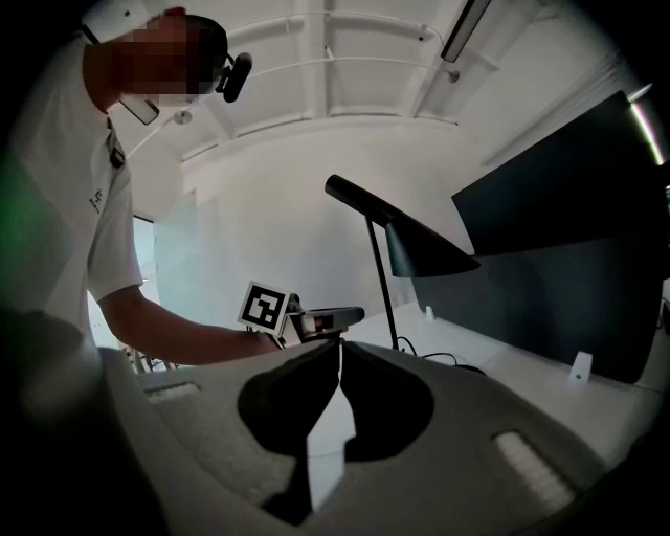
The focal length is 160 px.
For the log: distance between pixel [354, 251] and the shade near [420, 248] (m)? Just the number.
1.43
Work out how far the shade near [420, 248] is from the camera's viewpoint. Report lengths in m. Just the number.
0.23
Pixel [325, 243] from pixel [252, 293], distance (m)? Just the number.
1.47
